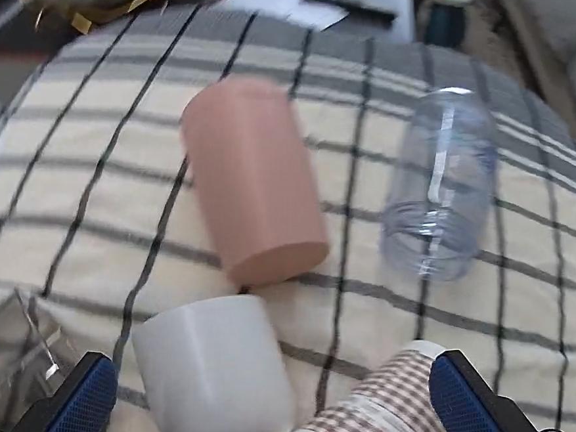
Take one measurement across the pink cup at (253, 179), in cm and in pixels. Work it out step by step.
True size ≈ 6.6 cm
Opposite edges: (195, 194), (312, 165)
Apparent size = sqrt((312 - 195)^2 + (194 - 165)^2) = 121 px
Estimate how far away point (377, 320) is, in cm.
23.0
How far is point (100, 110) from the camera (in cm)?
29.3
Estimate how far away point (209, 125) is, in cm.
21.3
